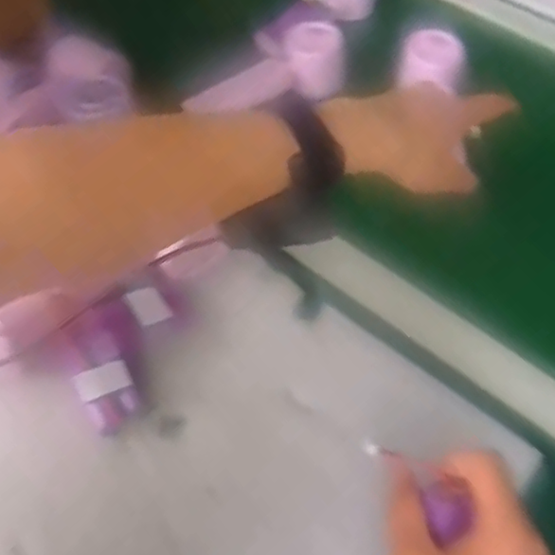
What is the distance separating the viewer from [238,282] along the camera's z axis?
45.9 centimetres

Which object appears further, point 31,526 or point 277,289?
point 277,289

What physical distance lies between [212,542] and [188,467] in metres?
0.046

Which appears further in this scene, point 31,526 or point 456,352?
point 456,352

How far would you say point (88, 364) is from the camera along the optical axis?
405mm

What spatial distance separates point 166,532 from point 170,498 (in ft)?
0.062

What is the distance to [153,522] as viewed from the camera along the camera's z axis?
37.1 centimetres

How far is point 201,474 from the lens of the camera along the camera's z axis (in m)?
0.387

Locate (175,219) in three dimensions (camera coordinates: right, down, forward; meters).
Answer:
(-0.054, -0.031, 0.340)

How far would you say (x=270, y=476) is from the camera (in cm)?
38.8

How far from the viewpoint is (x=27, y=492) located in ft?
1.220

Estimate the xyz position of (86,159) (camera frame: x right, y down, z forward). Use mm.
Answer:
(-89, -56, 301)

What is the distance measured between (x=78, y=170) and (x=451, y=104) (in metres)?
0.247

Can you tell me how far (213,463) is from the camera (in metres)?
0.391

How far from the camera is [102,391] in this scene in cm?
40.2

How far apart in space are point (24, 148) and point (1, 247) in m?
0.048

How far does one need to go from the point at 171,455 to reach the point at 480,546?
0.608 ft

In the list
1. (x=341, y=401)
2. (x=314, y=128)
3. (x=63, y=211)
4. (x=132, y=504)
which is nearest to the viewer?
(x=63, y=211)

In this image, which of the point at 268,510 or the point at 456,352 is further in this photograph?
the point at 456,352

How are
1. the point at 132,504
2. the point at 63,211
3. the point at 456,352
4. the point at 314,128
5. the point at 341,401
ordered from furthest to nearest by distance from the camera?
the point at 456,352 → the point at 341,401 → the point at 132,504 → the point at 314,128 → the point at 63,211

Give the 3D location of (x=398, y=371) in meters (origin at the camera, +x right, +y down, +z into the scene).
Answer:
(0.084, 0.065, 0.437)

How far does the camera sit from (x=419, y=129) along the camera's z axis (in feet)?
1.258

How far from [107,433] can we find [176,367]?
57mm
